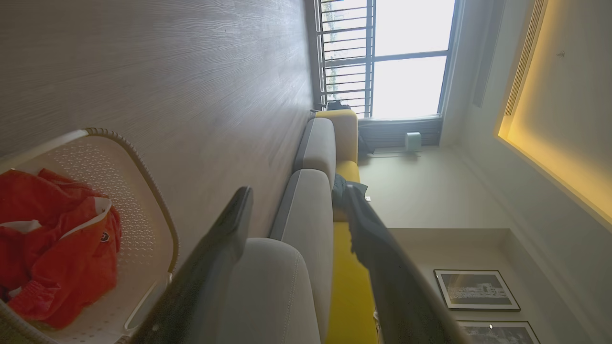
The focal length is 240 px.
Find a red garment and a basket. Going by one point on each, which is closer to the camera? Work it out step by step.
Red garment: pixel (60, 244), depth ≈ 31.9 cm
Basket: pixel (90, 154), depth ≈ 36.0 cm
Comparison: 31.9 < 36.0
Closer to the camera: red garment
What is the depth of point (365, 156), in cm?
357.6
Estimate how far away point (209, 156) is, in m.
0.836
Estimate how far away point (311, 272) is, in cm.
110.4
